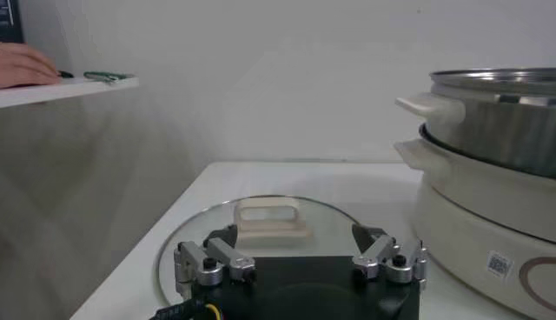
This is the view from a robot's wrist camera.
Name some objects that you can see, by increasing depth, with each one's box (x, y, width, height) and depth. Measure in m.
- glass pot lid: [430, 68, 126, 28]; 0.249 m
- glass pot lid: [156, 196, 203, 108]; 0.366 m

